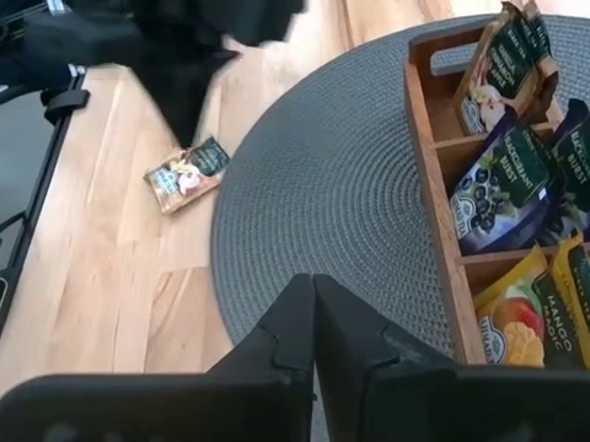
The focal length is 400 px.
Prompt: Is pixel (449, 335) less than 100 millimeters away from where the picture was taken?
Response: no

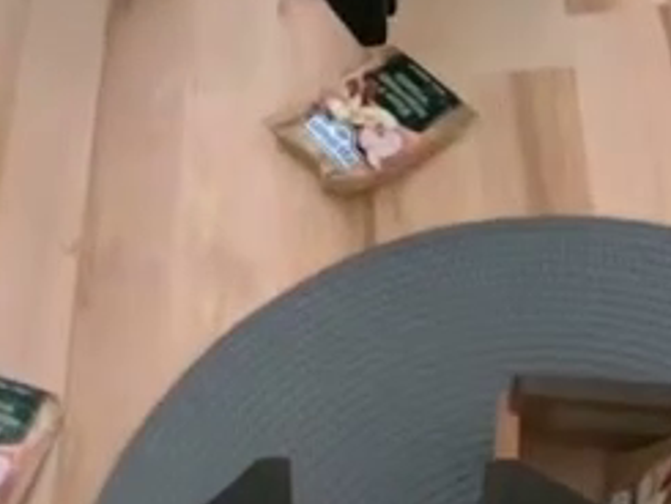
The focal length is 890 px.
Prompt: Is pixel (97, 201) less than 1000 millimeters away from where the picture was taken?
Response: yes

